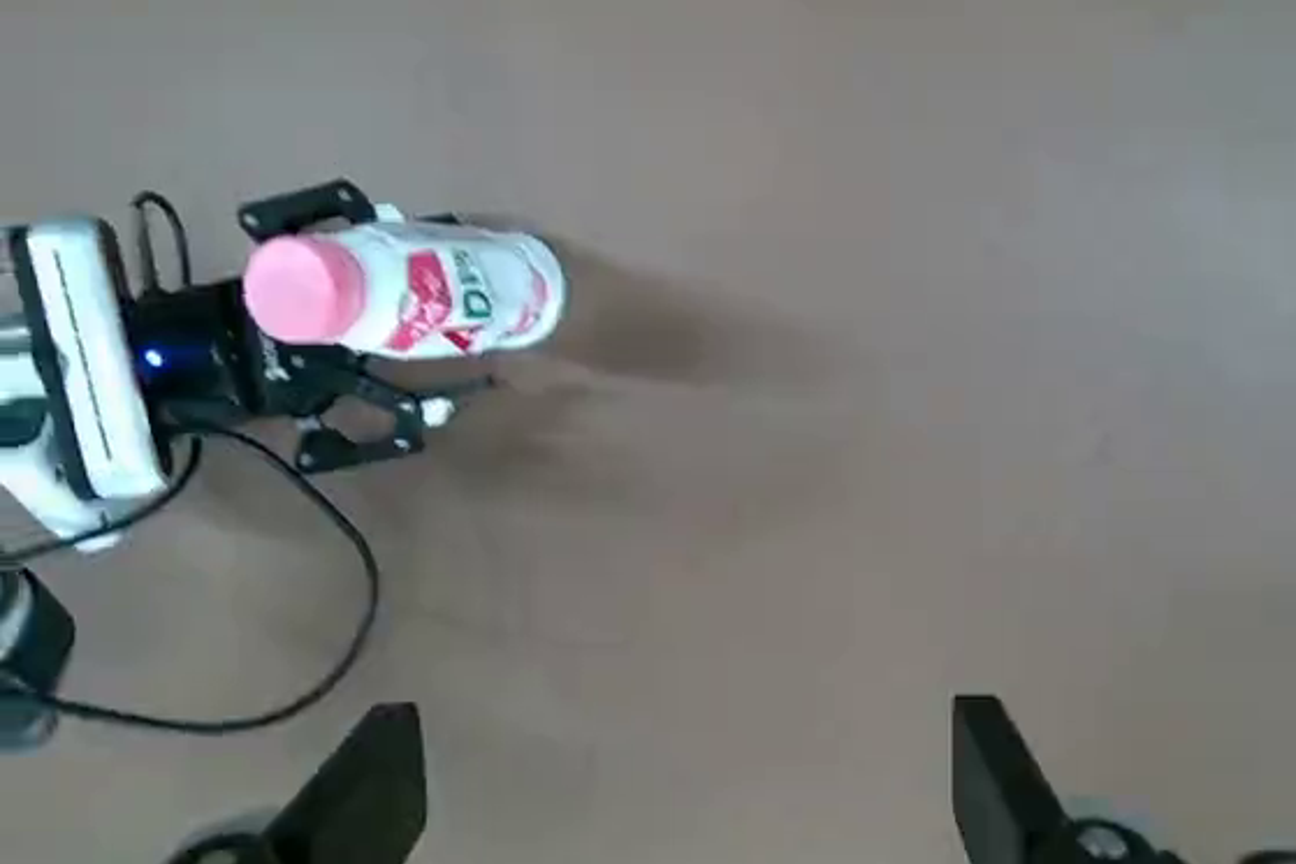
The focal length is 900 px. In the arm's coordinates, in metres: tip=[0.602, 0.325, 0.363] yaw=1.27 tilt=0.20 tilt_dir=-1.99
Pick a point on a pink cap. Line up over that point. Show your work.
Pink cap: pixel (302, 281)
Spot straight below the gripper: (857, 429)
Error right in the image ≈ -0.185 m
Error up in the image ≈ 0.081 m
Image right, in the arm's axes = (cos(yaw), sin(yaw)) = (cos(1.27), sin(1.27)) = (0.296, 0.955)
Image up, in the arm's axes = (-sin(yaw), cos(yaw)) = (-0.955, 0.296)
Move = error right × image right + error up × image up = -0.185 × (0.296, 0.955) + 0.081 × (-0.955, 0.296) = (-0.132, -0.153) m
Goal = tip + move = (0.602, 0.325) + (-0.132, -0.153) = (0.470, 0.172) m
Length of the move = √((-0.132)² + (-0.153)²) = 0.202 m
Lined up to begin with (within 0.02 m)? 0.202 ≥ 0.02, so no
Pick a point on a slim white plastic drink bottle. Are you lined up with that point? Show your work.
Slim white plastic drink bottle: pixel (388, 288)
Spot straight below the gripper: (857, 429)
Error right in the image ≈ -0.164 m
Error up in the image ≈ 0.078 m
Image right, in the arm's axes = (cos(yaw), sin(yaw)) = (cos(1.27), sin(1.27)) = (0.296, 0.955)
Image up, in the arm's axes = (-sin(yaw), cos(yaw)) = (-0.955, 0.296)
Move = error right × image right + error up × image up = -0.164 × (0.296, 0.955) + 0.078 × (-0.955, 0.296) = (-0.123, -0.134) m
Goal = tip + move = (0.602, 0.325) + (-0.123, -0.134) = (0.479, 0.191) m
Length of the move = √((-0.123)² + (-0.134)²) = 0.182 m
Lined up (within 0.02 m)? 0.182 ≥ 0.02, so no
